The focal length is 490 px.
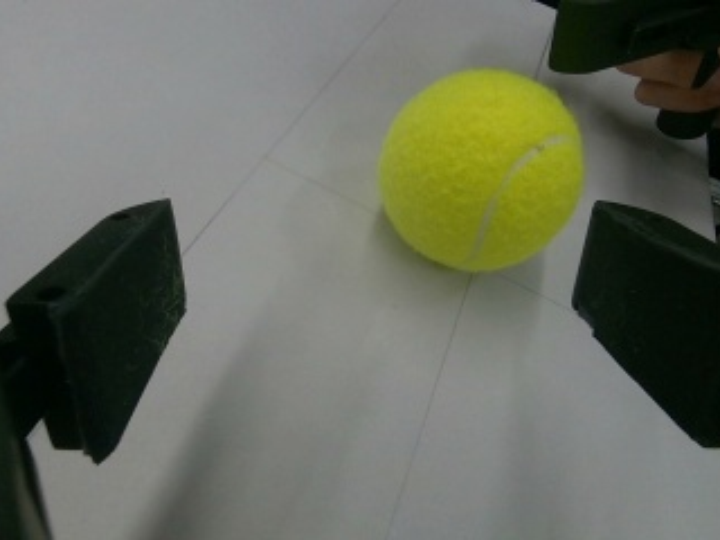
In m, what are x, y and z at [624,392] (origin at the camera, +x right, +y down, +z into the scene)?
(0.094, 0.044, 0.175)

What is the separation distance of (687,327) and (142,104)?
19.5cm

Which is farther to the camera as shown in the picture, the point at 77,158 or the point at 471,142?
the point at 77,158

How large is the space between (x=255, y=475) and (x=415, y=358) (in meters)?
0.061

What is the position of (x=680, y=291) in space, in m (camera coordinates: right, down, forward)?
(0.051, 0.003, 0.078)

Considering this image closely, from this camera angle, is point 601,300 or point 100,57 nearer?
point 601,300

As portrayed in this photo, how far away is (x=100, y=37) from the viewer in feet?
0.684

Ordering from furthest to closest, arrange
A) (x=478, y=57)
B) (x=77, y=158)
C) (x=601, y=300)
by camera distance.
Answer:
(x=478, y=57), (x=77, y=158), (x=601, y=300)

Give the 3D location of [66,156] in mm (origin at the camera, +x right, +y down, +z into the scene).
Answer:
(-103, -40, 168)

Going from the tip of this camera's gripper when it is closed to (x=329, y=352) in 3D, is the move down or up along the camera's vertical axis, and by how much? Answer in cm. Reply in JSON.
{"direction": "down", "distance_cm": 3.0}

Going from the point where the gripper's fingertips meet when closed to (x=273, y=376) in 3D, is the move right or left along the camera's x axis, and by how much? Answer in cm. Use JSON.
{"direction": "left", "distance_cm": 2.8}

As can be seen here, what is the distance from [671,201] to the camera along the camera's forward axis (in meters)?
0.252

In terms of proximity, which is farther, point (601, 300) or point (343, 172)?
point (343, 172)

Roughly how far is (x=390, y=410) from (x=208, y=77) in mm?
161

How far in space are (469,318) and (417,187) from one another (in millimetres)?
55

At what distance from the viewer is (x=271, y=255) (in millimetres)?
168

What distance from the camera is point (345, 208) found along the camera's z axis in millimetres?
190

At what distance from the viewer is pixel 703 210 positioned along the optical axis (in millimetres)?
255

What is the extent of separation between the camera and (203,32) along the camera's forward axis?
0.753 feet

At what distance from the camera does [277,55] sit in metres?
0.235

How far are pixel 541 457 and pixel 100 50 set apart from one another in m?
0.231

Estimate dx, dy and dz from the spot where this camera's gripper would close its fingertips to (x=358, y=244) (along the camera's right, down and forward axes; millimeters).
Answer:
(-3, -5, 73)

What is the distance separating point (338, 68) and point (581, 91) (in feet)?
0.500

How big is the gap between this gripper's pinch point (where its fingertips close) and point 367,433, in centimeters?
6.2

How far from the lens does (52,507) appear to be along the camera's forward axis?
0.365 ft

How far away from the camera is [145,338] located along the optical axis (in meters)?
0.080

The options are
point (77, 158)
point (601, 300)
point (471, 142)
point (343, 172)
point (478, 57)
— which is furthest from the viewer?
point (478, 57)
